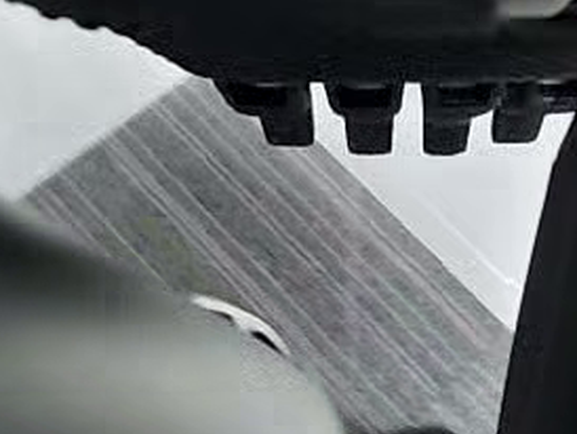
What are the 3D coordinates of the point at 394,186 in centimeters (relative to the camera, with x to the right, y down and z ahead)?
(9.8, -2.9, 57.3)

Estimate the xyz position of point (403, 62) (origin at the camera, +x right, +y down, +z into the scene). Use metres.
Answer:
(0.012, -0.016, 0.067)

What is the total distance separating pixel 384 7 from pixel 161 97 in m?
0.659

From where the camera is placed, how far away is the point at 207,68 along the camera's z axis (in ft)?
0.256

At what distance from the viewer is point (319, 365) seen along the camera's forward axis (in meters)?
0.591

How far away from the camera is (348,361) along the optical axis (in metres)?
0.589

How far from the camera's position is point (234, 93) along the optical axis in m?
0.105

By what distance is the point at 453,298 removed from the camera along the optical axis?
0.598 meters

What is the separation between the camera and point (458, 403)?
56.1 centimetres

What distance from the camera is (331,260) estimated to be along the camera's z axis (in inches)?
24.78

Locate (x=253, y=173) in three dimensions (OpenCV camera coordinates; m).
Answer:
(-0.034, -0.045, 0.676)

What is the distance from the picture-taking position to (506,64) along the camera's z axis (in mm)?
62

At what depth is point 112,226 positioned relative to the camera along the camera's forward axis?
26.52 inches
